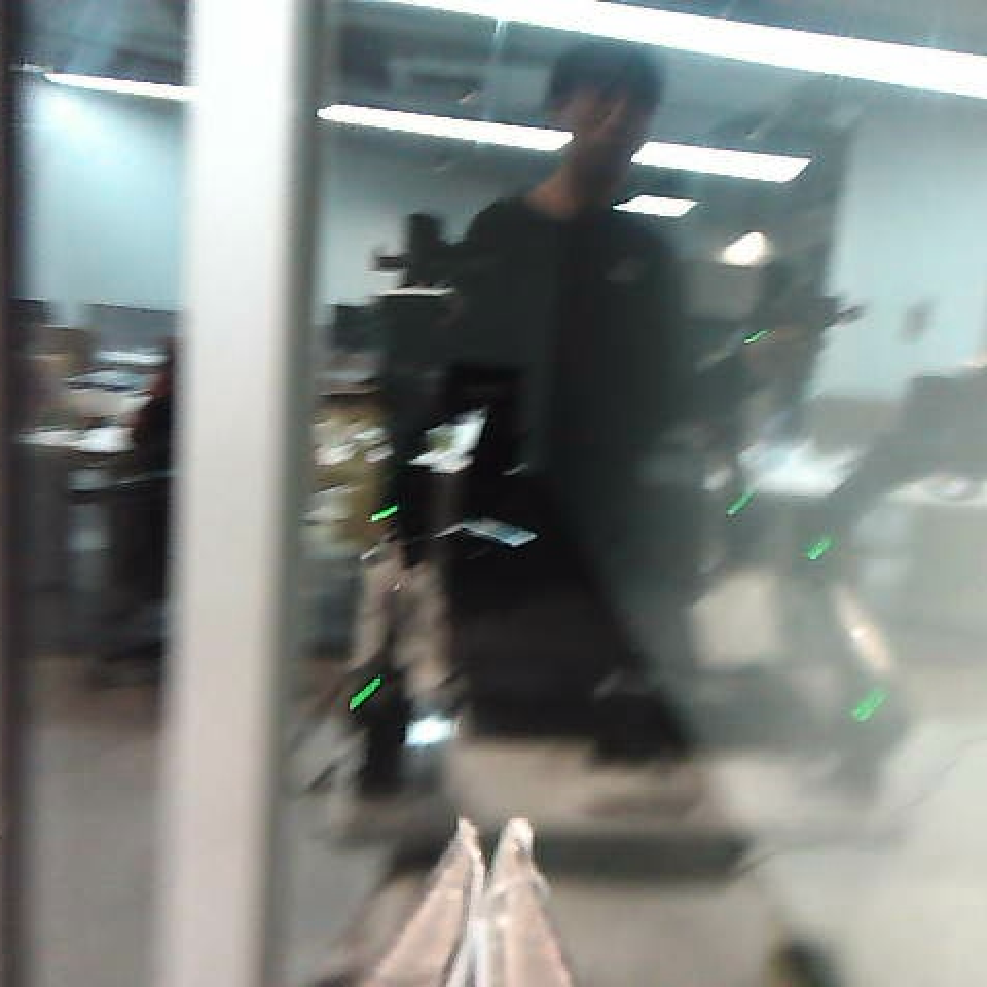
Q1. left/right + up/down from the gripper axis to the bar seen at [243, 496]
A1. Left: 130 millimeters / down: 106 millimeters.

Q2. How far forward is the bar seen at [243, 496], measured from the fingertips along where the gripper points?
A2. About 268 millimeters.

